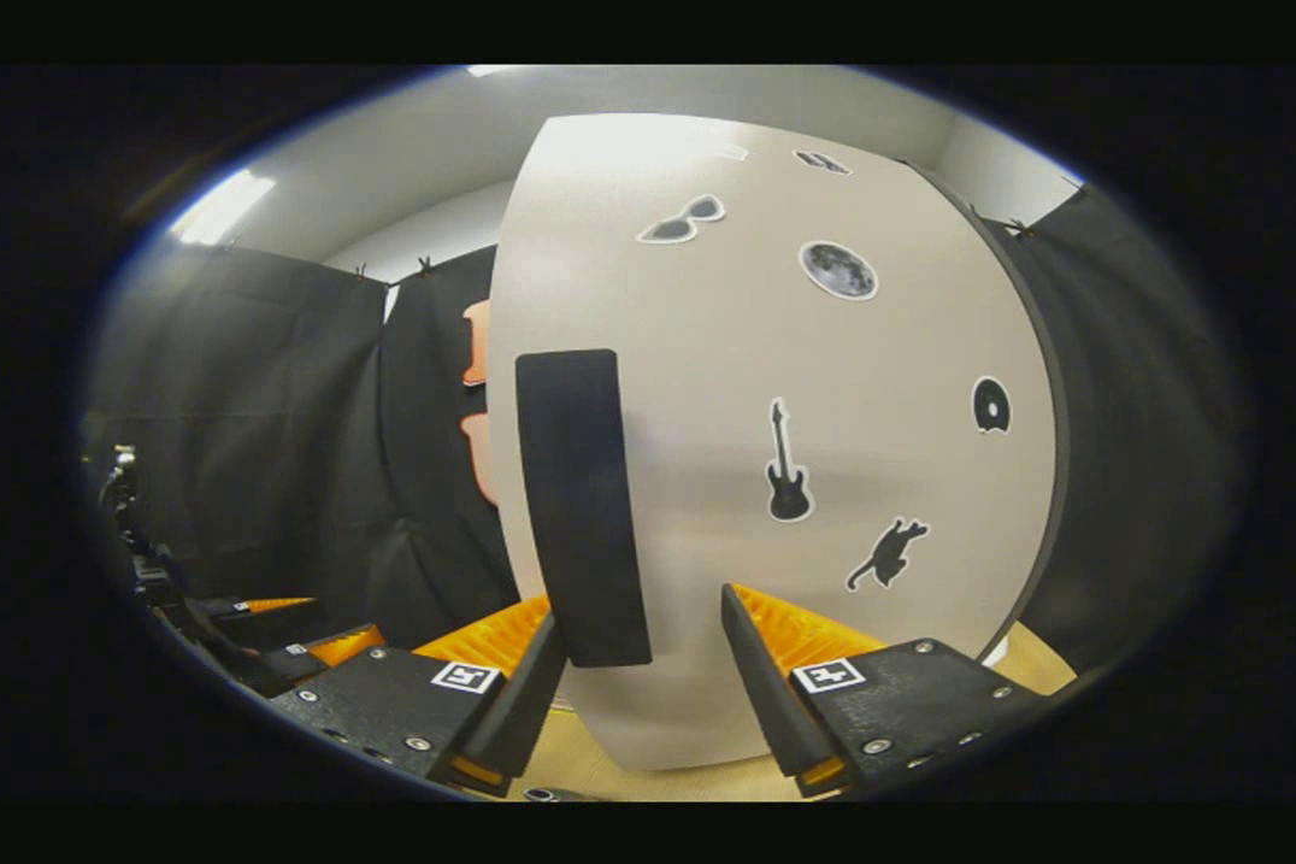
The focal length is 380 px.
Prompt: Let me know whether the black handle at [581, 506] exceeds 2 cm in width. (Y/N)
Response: Y.

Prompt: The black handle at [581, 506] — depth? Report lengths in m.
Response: 0.116

